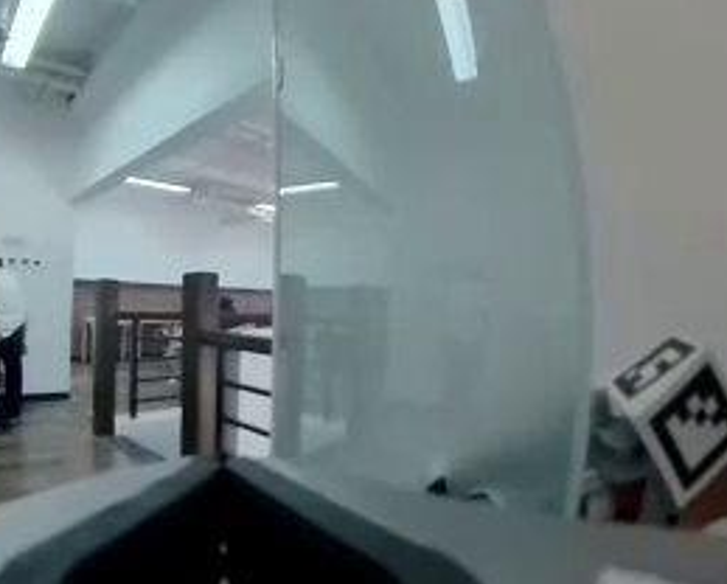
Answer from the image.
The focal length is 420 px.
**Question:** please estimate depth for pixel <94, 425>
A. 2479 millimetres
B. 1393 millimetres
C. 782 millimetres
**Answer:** A.

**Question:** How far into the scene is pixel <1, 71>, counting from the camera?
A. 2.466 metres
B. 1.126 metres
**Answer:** A.

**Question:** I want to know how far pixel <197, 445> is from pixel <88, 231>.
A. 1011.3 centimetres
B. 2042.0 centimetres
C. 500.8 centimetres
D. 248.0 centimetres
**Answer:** D.

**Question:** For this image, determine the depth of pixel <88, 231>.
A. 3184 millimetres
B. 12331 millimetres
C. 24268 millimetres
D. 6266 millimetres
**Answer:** A.

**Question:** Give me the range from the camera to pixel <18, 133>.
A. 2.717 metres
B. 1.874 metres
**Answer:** A.

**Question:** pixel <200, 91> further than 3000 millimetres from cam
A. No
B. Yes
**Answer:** A.

